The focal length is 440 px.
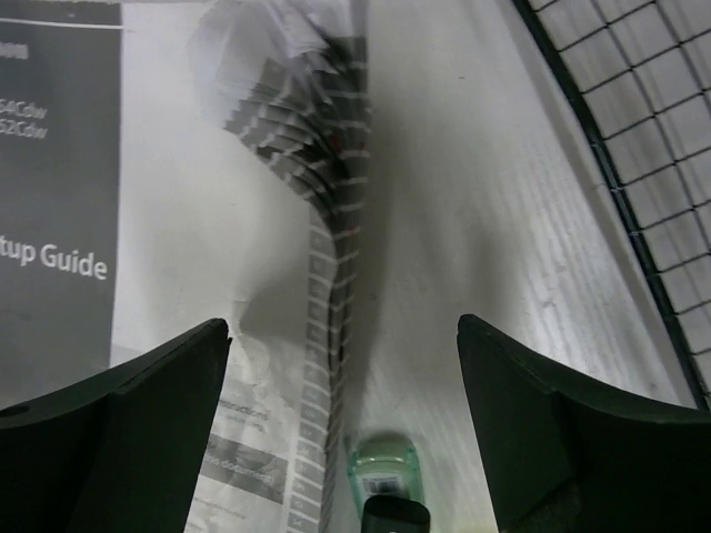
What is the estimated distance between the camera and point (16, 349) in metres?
0.198

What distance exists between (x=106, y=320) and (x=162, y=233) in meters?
0.047

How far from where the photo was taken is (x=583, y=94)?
14.0cm

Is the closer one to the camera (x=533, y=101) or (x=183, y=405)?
(x=183, y=405)

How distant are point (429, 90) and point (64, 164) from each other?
0.147 metres

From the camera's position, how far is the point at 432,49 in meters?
0.148

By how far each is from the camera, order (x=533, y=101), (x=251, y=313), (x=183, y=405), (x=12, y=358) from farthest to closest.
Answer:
(x=12, y=358), (x=251, y=313), (x=533, y=101), (x=183, y=405)

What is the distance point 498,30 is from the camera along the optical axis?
143 mm

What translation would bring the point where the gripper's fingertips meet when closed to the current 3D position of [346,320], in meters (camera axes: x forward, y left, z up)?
(-0.001, -0.001, 0.002)

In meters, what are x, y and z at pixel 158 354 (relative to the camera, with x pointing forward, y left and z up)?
(0.107, 0.049, -0.021)

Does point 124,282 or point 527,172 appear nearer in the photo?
point 527,172

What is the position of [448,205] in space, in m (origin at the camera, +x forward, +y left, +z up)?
(0.155, -0.032, 0.022)

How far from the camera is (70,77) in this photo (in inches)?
6.68

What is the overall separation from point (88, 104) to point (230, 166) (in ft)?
0.213

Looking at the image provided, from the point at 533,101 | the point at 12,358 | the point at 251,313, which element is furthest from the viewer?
the point at 12,358

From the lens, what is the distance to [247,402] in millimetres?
165

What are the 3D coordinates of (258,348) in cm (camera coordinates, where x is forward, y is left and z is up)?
(16.6, 3.8, -3.0)

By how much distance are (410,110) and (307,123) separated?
0.176ft

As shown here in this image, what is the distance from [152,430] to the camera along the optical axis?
94 millimetres

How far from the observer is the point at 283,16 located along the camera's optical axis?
0.110 meters

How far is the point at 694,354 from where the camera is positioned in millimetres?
144

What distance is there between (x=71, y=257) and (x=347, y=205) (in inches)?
5.15

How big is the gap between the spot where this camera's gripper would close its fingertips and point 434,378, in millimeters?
44

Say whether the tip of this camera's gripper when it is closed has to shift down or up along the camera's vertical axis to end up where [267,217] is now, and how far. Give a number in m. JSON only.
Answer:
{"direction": "up", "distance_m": 0.039}

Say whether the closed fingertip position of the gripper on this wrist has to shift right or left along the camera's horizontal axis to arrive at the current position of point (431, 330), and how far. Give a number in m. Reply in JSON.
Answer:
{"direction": "right", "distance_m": 0.032}

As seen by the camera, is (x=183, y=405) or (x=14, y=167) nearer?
(x=183, y=405)
